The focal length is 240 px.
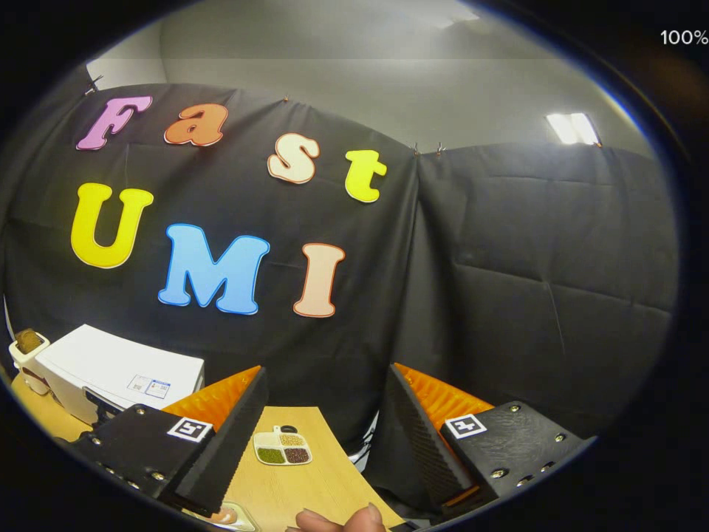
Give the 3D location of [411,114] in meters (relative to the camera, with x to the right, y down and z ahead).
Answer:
(0.389, -1.047, 1.146)

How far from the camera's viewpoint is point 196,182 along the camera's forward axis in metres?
0.588

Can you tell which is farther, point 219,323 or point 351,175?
point 351,175

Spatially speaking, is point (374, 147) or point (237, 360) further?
point (374, 147)

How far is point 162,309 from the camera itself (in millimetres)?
534

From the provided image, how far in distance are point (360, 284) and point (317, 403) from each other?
57.3 cm

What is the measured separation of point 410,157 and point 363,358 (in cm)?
109.1

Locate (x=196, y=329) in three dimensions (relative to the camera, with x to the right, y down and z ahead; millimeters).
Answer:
(-484, 224, 590)

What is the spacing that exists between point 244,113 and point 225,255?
0.636 meters

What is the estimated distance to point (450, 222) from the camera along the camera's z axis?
0.846 meters

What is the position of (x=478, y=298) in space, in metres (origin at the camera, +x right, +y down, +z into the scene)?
(0.403, 0.116, 0.684)

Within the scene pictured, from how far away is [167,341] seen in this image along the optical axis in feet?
1.752

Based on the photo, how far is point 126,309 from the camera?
0.465 meters

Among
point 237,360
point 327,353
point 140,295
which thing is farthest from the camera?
point 327,353

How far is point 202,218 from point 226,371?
577 millimetres

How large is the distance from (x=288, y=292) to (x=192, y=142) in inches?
27.44

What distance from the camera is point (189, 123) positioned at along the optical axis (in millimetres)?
539

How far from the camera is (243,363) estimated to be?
66.2cm

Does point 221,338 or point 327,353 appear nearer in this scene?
point 221,338

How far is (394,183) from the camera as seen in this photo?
39.39 inches

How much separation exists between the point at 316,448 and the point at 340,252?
2.488 feet

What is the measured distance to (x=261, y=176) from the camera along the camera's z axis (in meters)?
0.704

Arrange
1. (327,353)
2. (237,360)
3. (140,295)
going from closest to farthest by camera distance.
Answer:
(140,295), (237,360), (327,353)
